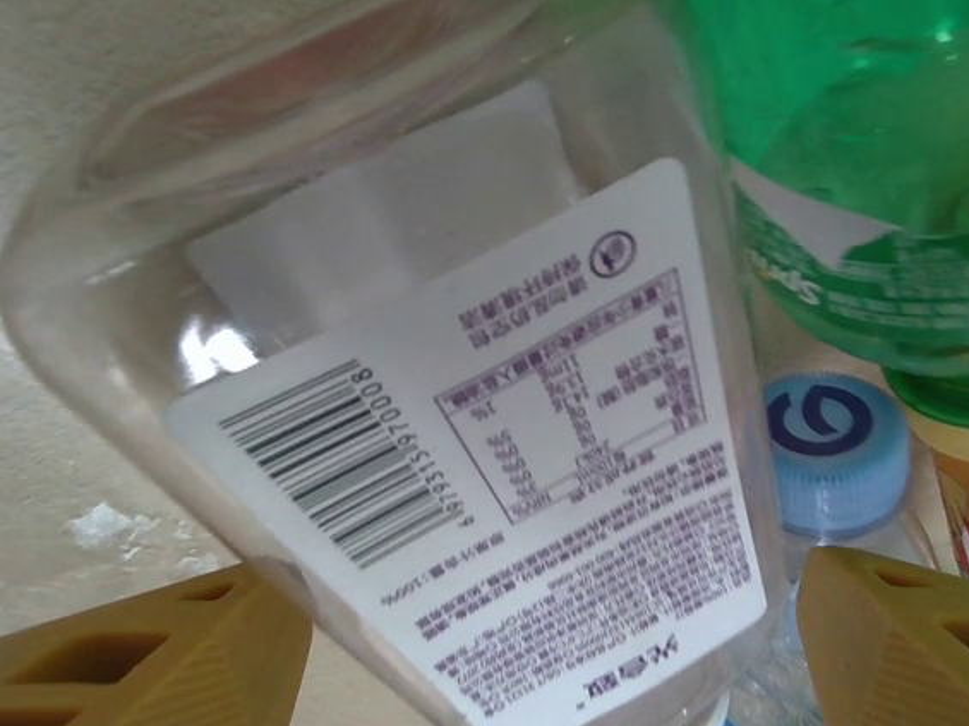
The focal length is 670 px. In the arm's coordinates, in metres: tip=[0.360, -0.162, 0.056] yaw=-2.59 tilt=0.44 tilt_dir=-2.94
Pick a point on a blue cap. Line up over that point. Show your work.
Blue cap: at (832, 445)
Spot straight below the gripper: (547, 581)
Offset right in the image ≈ 0.060 m
Offset up in the image ≈ -0.004 m
Image right, in the arm's axes = (cos(yaw), sin(yaw)) = (cos(-2.59), sin(-2.59)) = (-0.852, -0.524)
Image up, in the arm's axes = (-sin(yaw), cos(yaw)) = (0.524, -0.852)
Move = offset right * image right + offset up * image up = 0.060 * (-0.852, -0.524) + (-0.004) * (0.524, -0.852) = (-0.053, -0.028) m
Target = tip + move = (0.360, -0.162) + (-0.053, -0.028) = (0.307, -0.190) m
Length of the move = sqrt((-0.053)^2 + (-0.028)^2) = 0.060 m
Lined up before the move (within 0.02 m)? 0.060 >= 0.02, so no
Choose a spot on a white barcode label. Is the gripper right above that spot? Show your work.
White barcode label: at (498, 445)
Spot straight below the gripper: (547, 581)
Offset right in the image ≈ -0.007 m
Offset up in the image ≈ 0.029 m
Image right, in the arm's axes = (cos(yaw), sin(yaw)) = (cos(-2.59), sin(-2.59)) = (-0.852, -0.524)
Image up, in the arm's axes = (-sin(yaw), cos(yaw)) = (0.524, -0.852)
Move = offset right * image right + offset up * image up = -0.007 * (-0.852, -0.524) + 0.029 * (0.524, -0.852) = (0.021, -0.021) m
Target = tip + move = (0.360, -0.162) + (0.021, -0.021) = (0.381, -0.183) m
Length of the move = sqrt(0.021^2 + (-0.021)^2) = 0.030 m
Lined up (within 0.02 m)? 0.030 >= 0.02, so no
